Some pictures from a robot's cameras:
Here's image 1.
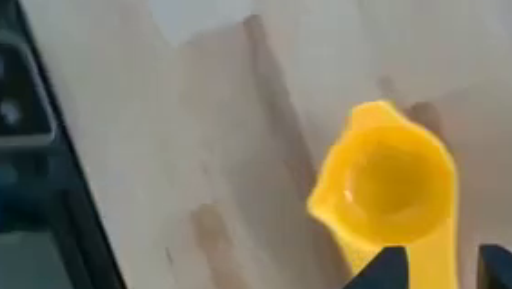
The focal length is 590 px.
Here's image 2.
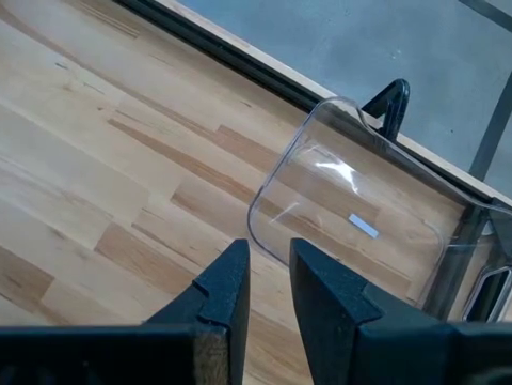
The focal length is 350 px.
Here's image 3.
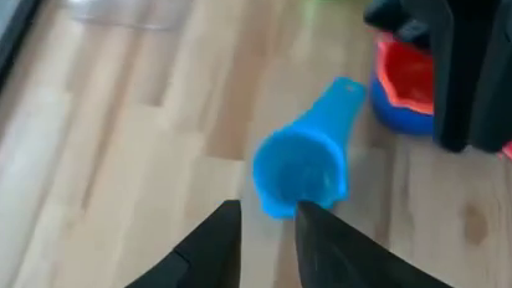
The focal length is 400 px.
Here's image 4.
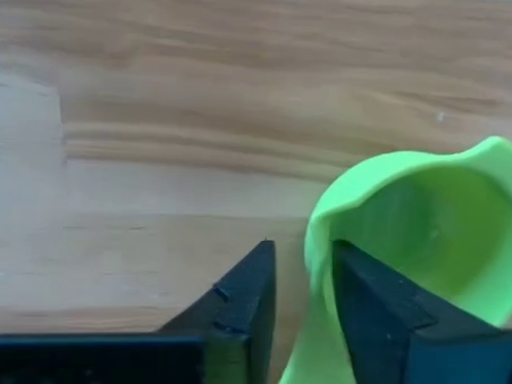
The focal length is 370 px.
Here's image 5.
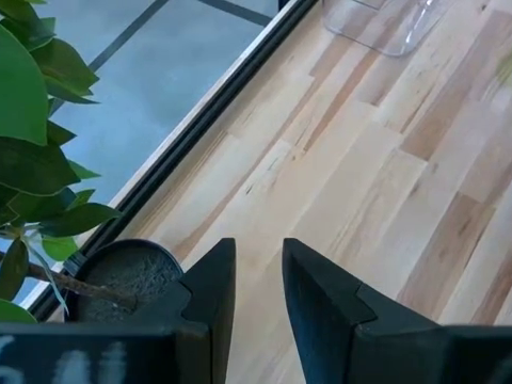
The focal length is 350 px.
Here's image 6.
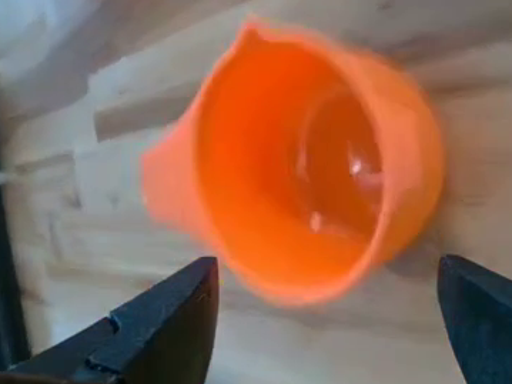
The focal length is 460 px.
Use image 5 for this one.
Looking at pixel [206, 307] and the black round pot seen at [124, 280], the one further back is the black round pot seen at [124, 280].
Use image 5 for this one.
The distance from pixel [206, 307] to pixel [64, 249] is 0.167 m.
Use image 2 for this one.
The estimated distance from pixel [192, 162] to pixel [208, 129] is 0.045 m.
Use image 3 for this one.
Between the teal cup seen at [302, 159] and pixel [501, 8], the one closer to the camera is pixel [501, 8].
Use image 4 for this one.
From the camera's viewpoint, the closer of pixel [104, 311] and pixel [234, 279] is pixel [234, 279].
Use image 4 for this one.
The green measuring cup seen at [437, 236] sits 0.124 m from the camera.
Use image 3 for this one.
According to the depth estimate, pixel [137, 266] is 0.342 m from the camera.
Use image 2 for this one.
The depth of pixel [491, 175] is 1.465 m.
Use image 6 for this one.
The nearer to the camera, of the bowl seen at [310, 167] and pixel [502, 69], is pixel [502, 69].
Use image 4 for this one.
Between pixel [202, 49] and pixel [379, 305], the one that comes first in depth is pixel [379, 305].
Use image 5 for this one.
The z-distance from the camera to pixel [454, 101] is 0.486 m.
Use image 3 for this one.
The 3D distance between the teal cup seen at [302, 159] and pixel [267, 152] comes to 0.039 m.
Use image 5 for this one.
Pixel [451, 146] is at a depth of 0.458 m.
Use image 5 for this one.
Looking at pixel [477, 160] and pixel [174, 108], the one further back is pixel [174, 108].
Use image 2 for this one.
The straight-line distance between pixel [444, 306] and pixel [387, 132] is 0.216 m.
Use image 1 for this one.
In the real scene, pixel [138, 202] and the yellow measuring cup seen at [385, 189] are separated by 0.110 m, point to point.
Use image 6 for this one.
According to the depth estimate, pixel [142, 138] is 0.279 m from the camera.
